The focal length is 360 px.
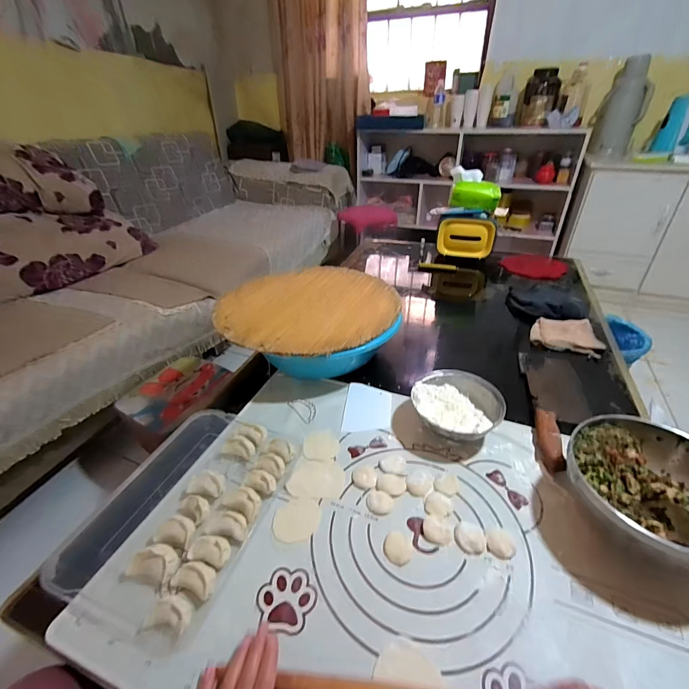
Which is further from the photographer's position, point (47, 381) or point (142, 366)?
point (142, 366)

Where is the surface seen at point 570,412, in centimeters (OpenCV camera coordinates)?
(41.4, 12.4, 65.8)

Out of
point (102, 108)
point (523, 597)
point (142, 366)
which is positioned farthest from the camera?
point (102, 108)

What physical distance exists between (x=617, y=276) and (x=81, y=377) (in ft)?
9.437

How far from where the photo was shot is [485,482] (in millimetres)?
544

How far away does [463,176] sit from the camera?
4.030 feet

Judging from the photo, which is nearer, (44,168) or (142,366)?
(142,366)

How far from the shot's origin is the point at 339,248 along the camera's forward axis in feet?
7.772

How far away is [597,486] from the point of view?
436mm

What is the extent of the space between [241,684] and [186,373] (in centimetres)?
92.0

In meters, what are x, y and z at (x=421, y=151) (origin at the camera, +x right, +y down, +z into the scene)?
(0.531, -1.328, 2.468)

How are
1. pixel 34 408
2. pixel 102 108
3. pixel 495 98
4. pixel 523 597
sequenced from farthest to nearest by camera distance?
pixel 495 98
pixel 102 108
pixel 34 408
pixel 523 597

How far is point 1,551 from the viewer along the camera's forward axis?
1.077 metres

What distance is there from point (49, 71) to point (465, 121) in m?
2.300

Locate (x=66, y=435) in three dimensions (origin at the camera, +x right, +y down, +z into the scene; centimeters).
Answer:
(-81.8, 26.9, 105.7)

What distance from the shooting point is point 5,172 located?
1.183 m

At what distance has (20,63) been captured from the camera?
1.456 meters

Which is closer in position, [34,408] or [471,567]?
[471,567]

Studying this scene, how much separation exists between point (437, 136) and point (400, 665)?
9.228ft

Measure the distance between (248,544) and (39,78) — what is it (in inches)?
83.81

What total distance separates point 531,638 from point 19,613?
0.592 metres

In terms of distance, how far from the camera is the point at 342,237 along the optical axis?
7.860 feet

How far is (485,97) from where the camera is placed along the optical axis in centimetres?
234.5
